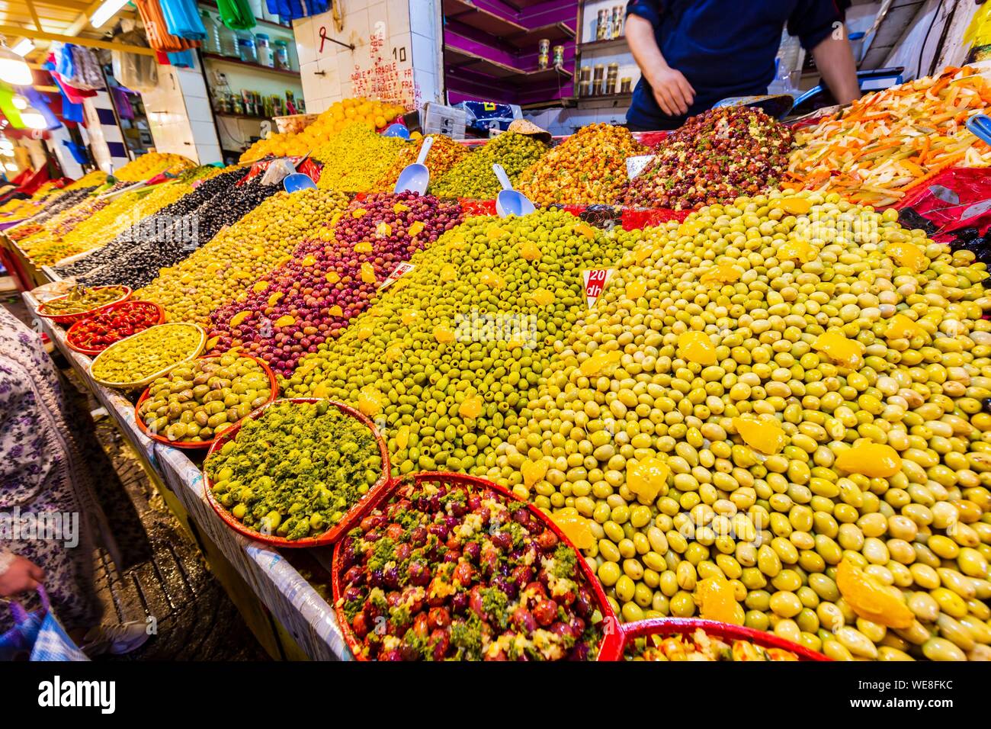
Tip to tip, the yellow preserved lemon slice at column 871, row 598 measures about 6.8 cm.
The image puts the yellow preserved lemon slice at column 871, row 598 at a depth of 34.7 cm.
